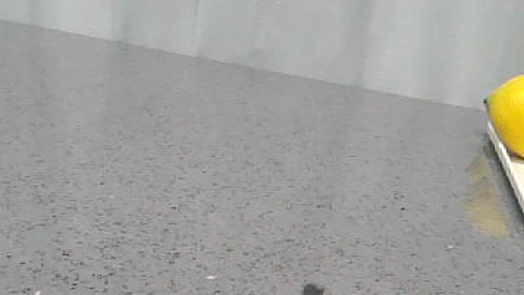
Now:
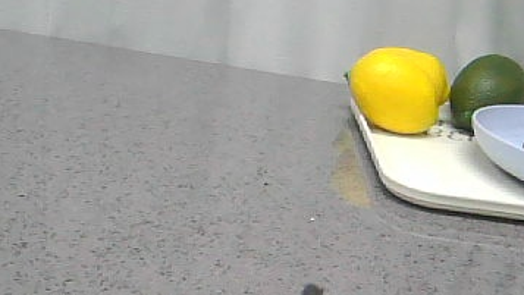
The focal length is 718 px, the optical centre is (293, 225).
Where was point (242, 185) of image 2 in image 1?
[380, 209]
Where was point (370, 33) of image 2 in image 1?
[511, 59]
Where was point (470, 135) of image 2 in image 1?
out of view
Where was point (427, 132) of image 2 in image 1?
out of view
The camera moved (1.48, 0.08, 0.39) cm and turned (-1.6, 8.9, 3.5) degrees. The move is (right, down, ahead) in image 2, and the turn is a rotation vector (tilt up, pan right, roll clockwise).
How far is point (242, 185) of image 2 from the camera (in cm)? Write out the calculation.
Match in image 1: (380, 209)
Lens distortion: small
With the camera's turn undone = (380, 209) rotated by (1.6, -8.9, -3.5) degrees = (266, 187)
Disparity in x = 266 - 242 = 24 px
Pixels from centre = 266 - 293 = -27 px
Depth = (focal length × move right - pixels from centre × move ahead) / disparity = (718 × 1.48 - (-27) × 0.39) / 24 = (1062.64 - (-10.53)) / 24 = 1073.17 / 24 = 44.7 cm
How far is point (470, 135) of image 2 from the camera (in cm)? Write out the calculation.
Match in image 1: out of view, so can't triangulate
Depth ≈ 63.9 cm
